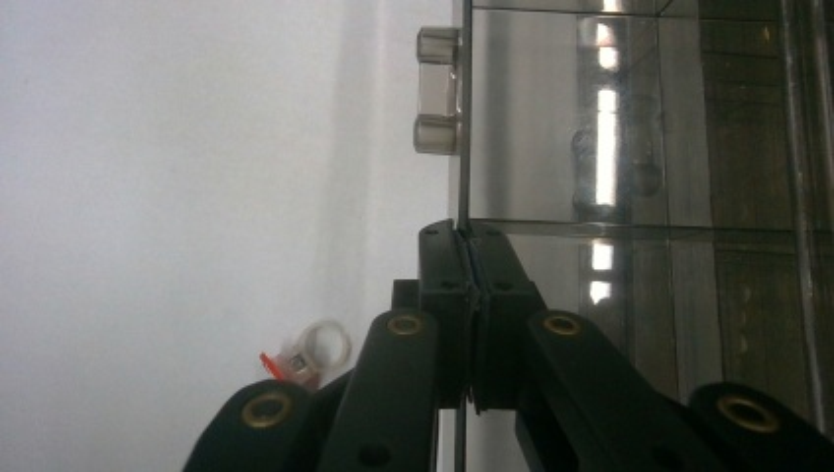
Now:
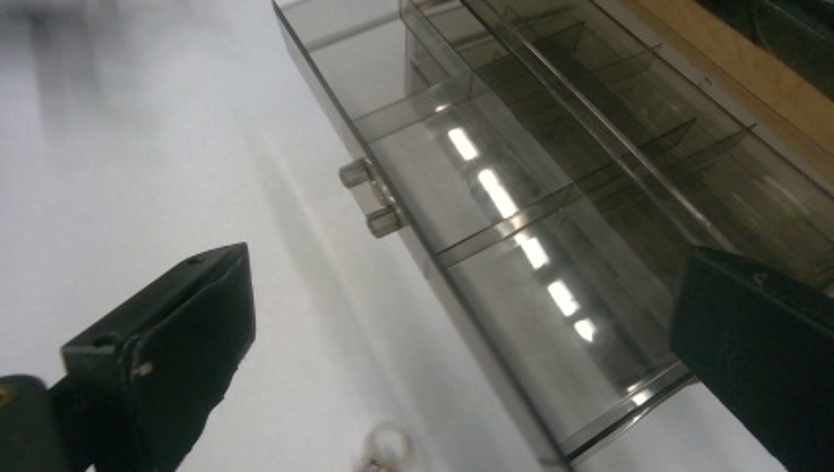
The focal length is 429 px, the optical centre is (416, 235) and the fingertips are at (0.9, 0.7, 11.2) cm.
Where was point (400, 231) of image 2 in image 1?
[448, 157]
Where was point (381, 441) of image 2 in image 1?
[322, 338]
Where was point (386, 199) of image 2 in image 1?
[454, 107]
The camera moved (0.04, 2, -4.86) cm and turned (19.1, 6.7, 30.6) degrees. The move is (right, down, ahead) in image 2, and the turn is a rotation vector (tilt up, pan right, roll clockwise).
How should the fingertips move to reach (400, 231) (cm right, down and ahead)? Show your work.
Same point in image 1: (448, 157)
Lens distortion: small
With the camera's turn undone = (448, 157) rotated by (-19.1, -6.7, -30.6) degrees = (393, 303)
Disparity in y = 303 − 231 = 72 px
Pixels from centre = 303 − 235 = 68 px
Depth = (focal length × move down − pixels from centre × move ahead) ÷ disparity = (429 × 2 − 68 × (-4.86)) ÷ 72 = (858 − (-330.48)) ÷ 72 = 1188.48 ÷ 72 = 16.5 cm
Right of the camera = (x − centre x) × depth ÷ focal length = (400 − 416) × 16.5 ÷ 429 = -0.6 cm
Down from the camera = (y − centre y) × depth ÷ focal length = (231 − 235) × 16.5 ÷ 429 = -0.2 cm
Offset = (right, down, depth) − fingertips = (-0.6, -0.2, 16.5) − (0.9, 0.7, 11.2) = (-1.5, -0.9, 5.3) cm
Would the fingertips close on that exact spot? no
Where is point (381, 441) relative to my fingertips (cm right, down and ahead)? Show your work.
Same point in image 1: (322, 338)
Lens distortion: small
With the camera's turn undone = (322, 338) rotated by (-19.1, -6.7, -30.6) degrees = (371, 566)
Disparity in y = 566 − 441 = 125 px
Pixels from centre = 566 − 235 = 331 px
Depth = (focal length × move down − pixels from centre × move ahead) ÷ disparity = (429 × 2 − 331 × (-4.86)) ÷ 125 = (858 − (-1608.66)) ÷ 125 = 2466.66 ÷ 125 = 19.7 cm
Right of the camera = (x − centre x) × depth ÷ focal length = (381 − 416) × 19.7 ÷ 429 = -1.6 cm
Down from the camera = (y − centre y) × depth ÷ focal length = (441 − 235) × 19.7 ÷ 429 = 9.5 cm
Offset = (right, down, depth) − fingertips = (-1.6, 9.5, 19.7) − (0.9, 0.7, 11.2) = (-2.5, 8.8, 8.5) cm
Would the fingertips close on that exact spot? no
